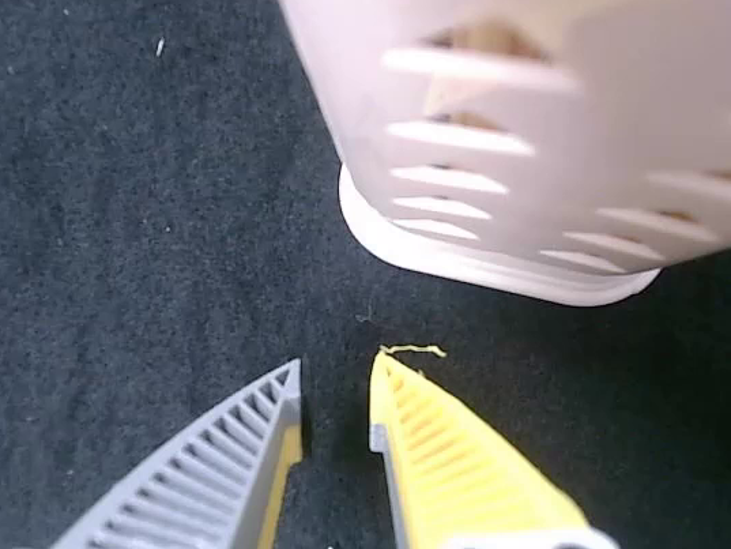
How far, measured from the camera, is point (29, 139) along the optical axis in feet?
0.51

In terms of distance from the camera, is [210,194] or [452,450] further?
[210,194]

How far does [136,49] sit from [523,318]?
11.5 centimetres

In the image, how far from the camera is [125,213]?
0.15 m

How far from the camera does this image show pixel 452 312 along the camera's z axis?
5.53 inches

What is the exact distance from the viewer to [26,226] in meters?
0.15

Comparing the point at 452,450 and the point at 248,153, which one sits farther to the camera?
the point at 248,153

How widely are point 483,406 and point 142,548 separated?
82 millimetres

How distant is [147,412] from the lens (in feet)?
0.48

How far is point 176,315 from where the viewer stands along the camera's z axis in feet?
0.48

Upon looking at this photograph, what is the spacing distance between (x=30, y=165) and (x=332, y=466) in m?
0.10

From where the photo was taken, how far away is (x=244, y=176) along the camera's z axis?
0.15m

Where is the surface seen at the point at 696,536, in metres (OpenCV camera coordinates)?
(0.069, 0.055, 0.133)

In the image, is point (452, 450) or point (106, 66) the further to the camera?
point (106, 66)

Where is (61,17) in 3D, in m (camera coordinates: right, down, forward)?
(-0.078, -0.066, 0.156)

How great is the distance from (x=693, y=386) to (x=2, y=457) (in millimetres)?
157

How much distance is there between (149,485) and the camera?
0.09 m

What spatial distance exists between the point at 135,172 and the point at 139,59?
0.03 meters

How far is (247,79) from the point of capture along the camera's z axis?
150 mm

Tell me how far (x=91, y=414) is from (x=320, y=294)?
61 mm

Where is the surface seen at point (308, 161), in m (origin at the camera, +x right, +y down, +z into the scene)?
(-0.014, -0.027, 0.147)
